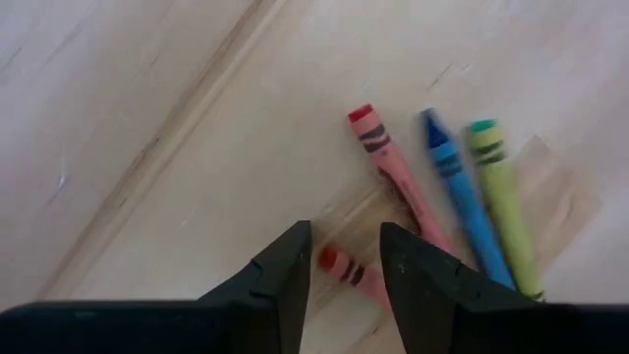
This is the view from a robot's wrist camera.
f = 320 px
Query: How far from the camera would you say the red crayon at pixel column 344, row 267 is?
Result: 10.8 cm, roughly.
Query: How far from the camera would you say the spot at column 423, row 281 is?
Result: 7.3 cm, roughly.
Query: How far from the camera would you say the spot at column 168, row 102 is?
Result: 9.6 cm, roughly.
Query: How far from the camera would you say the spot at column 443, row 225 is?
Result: 11.5 cm, roughly.
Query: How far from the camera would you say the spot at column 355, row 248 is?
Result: 11.2 cm, roughly.
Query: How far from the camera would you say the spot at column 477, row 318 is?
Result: 5.3 cm, roughly.
